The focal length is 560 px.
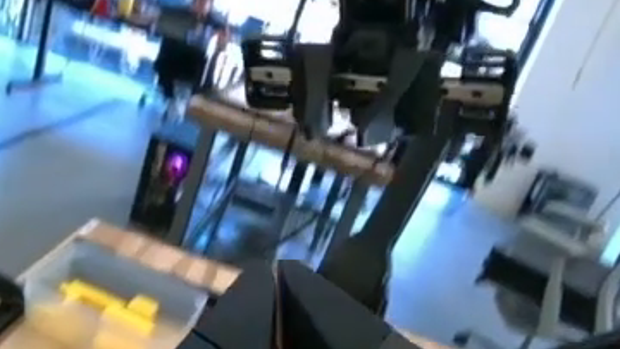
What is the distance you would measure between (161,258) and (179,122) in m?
2.224

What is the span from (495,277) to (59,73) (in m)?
3.769

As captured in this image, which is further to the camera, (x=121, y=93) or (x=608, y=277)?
(x=121, y=93)

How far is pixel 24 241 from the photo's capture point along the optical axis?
217.5cm

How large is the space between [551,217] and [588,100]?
2549mm

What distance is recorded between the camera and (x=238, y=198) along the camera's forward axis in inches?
118.77

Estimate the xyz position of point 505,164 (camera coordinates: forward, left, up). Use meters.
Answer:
(2.223, -0.715, 0.037)

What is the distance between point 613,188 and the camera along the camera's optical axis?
15.457 ft

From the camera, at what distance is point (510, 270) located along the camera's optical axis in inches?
88.83

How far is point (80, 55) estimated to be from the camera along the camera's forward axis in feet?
14.502

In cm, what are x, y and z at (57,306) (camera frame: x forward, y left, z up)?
(57.2, 27.5, -14.5)

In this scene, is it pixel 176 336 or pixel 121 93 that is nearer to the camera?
pixel 176 336

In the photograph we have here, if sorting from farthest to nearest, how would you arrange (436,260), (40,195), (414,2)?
(436,260), (40,195), (414,2)

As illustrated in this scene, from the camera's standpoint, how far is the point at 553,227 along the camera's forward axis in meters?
2.291

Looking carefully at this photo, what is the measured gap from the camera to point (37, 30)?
4.357 m

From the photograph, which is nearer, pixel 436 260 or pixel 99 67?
pixel 436 260

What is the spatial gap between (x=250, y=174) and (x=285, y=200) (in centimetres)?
33.8

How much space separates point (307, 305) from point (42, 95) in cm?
437.2

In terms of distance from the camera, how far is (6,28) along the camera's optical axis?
4.389m

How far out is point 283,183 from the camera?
3.385 m

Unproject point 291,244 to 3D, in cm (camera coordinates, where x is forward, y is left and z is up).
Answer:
(298.1, 10.7, -37.6)

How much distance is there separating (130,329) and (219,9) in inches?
160.14

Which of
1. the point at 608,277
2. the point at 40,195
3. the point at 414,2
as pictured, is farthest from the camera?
the point at 40,195
